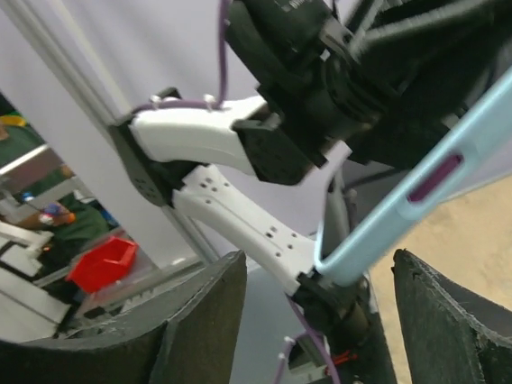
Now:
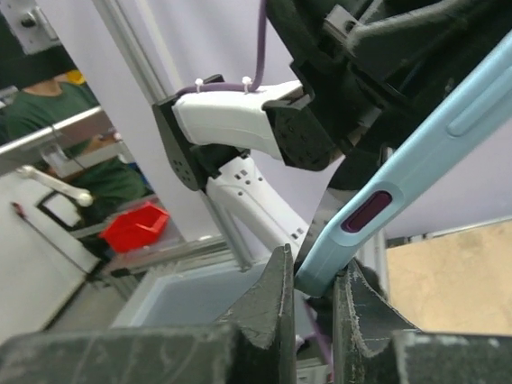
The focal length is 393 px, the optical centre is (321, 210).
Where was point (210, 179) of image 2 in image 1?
[175, 192]
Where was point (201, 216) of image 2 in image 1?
[171, 240]
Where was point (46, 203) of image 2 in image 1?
[2, 256]
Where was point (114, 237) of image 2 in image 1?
[81, 277]
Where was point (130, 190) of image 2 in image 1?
[92, 229]
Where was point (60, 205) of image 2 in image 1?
[18, 255]
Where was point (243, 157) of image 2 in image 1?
[206, 165]
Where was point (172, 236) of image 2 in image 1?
[144, 266]
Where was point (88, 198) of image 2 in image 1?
[47, 240]
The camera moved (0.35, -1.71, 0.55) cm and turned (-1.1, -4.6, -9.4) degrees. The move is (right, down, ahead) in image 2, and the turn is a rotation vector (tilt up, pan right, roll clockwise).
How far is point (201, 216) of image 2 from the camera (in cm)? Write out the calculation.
In image 1: (171, 240)
Lens distortion: small
Corrected for the turn = (171, 240) rotated by (1.1, 4.6, 9.4) degrees = (204, 210)
Parallax in y = 210 - 216 = -6 px, too small to triangulate
Depth ≈ 103.7 cm
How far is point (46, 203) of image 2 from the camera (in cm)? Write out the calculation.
In image 1: (2, 256)
Lens distortion: small
Corrected for the turn = (2, 256) rotated by (1.1, 4.6, 9.4) degrees = (49, 199)
Parallax in y = 199 - 203 = -4 px, too small to triangulate
Depth ≈ 176.9 cm
